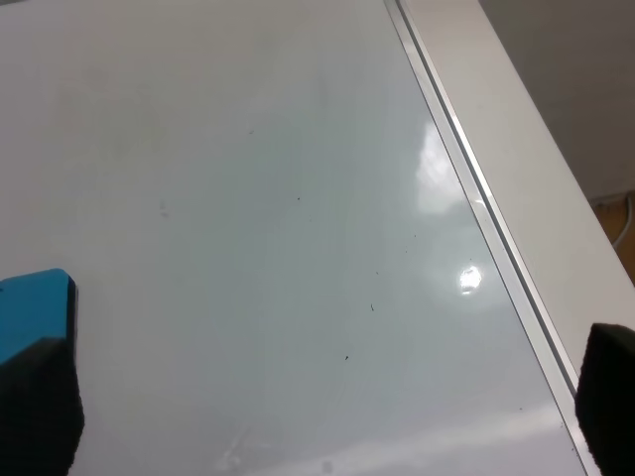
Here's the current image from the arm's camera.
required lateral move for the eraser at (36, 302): Left.
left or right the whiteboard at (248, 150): Left.
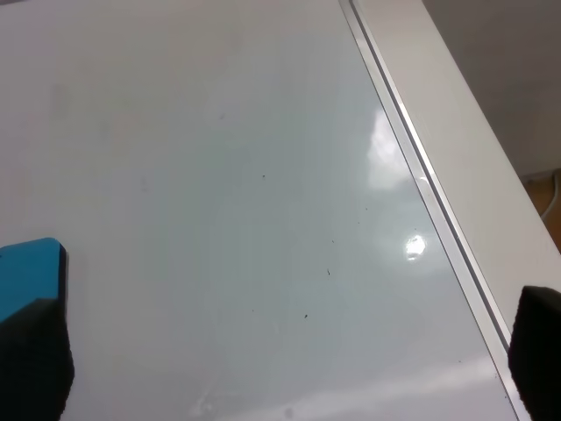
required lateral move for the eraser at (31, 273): Left.
